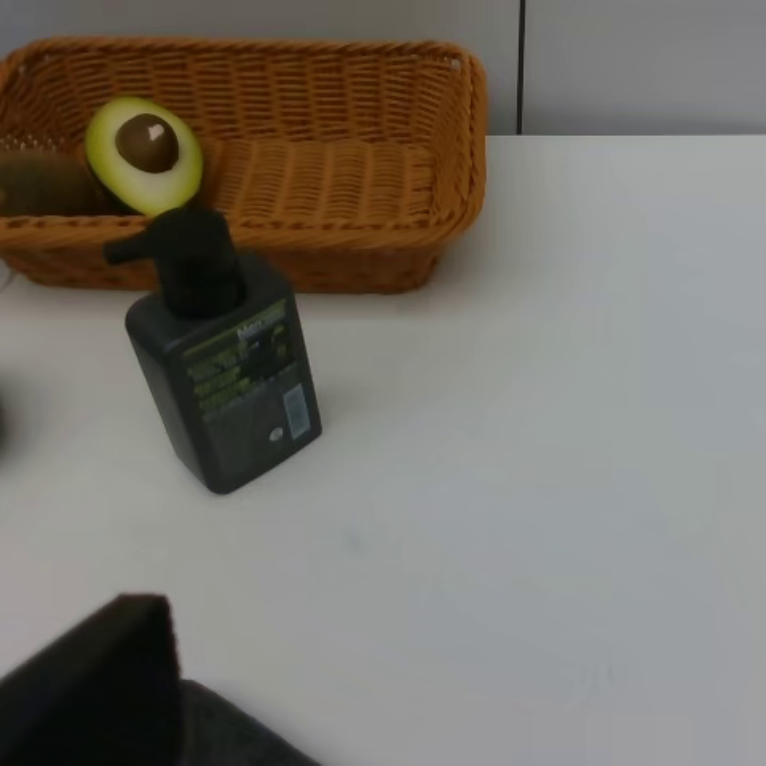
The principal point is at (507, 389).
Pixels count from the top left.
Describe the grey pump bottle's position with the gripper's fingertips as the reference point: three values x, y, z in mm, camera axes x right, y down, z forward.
(-124, -38, 288)
